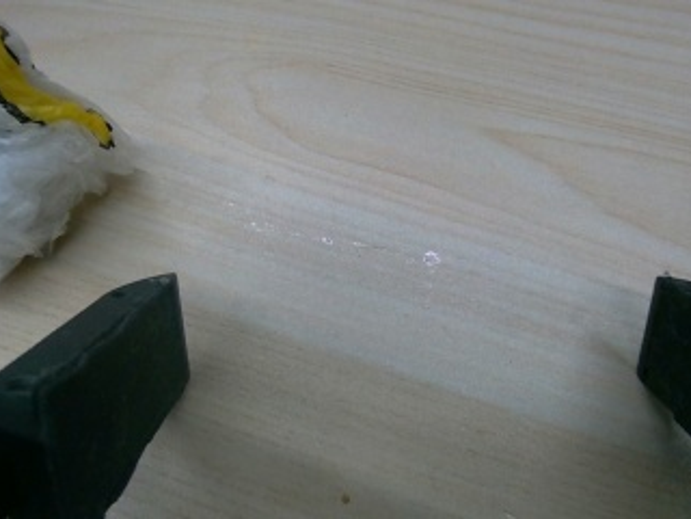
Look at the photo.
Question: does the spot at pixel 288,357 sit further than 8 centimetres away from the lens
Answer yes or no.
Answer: Yes

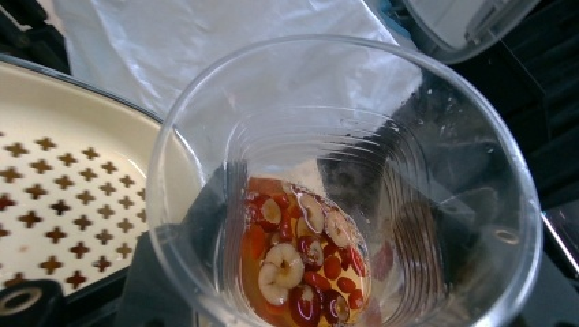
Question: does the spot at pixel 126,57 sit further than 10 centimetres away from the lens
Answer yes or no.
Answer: Yes

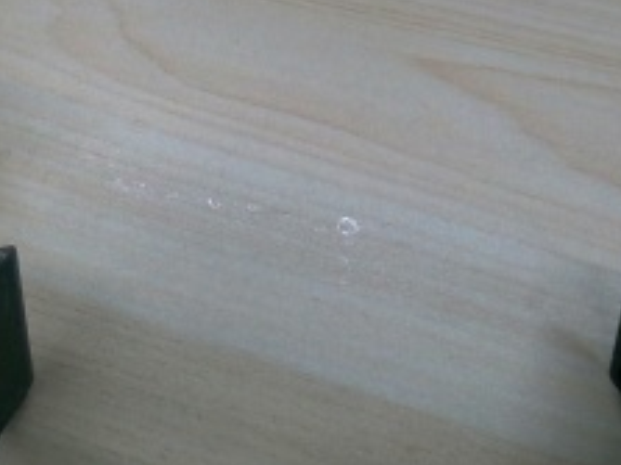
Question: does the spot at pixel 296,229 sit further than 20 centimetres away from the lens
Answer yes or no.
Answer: No

